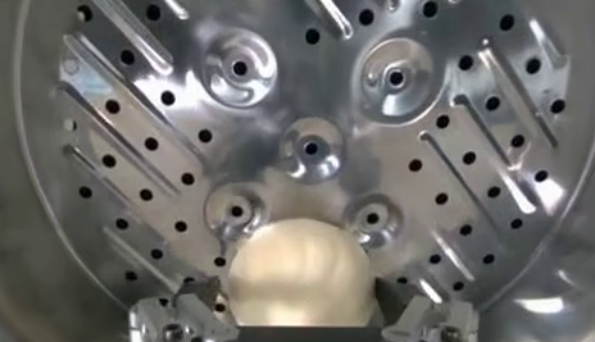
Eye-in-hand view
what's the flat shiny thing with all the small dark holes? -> It's a perforated plate, like a steamer tray.
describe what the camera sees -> A pale, smooth, rounded item sits between two gripper fingers at the bottom of the view, over a shiny metal plate full of holes and raised ridges.
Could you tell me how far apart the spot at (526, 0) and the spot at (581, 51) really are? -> Looks like 3.7 cm.
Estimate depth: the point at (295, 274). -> 22.4 cm.
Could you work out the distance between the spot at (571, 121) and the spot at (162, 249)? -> I'd say 21.8 cm.
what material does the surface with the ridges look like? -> It looks like metal, probably stainless steel.
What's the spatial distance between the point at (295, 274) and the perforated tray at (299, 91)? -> approx 9.6 cm
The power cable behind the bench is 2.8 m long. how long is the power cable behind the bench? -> The power cable is 2.8 m long.
